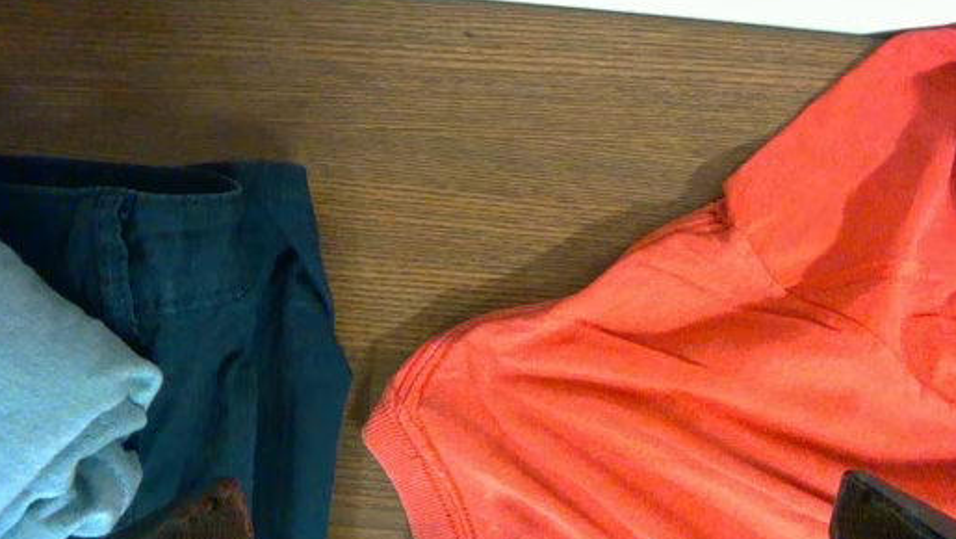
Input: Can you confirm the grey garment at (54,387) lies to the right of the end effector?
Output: No.
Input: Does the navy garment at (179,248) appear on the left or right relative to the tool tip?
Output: The navy garment at (179,248) is positioned to the gripper's left.
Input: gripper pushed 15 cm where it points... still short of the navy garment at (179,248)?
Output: No.
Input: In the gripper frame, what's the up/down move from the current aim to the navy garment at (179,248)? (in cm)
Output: The up/down offset of the navy garment at (179,248) from the tool axis, in the gripper frame, is 0.2 cm up.
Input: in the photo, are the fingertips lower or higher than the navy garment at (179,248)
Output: In the photo, the fingertips appear lower than the navy garment at (179,248).
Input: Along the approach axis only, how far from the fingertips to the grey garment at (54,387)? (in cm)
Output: The gripper's remaining advance to be level with the grey garment at (54,387) is 5.8 cm.
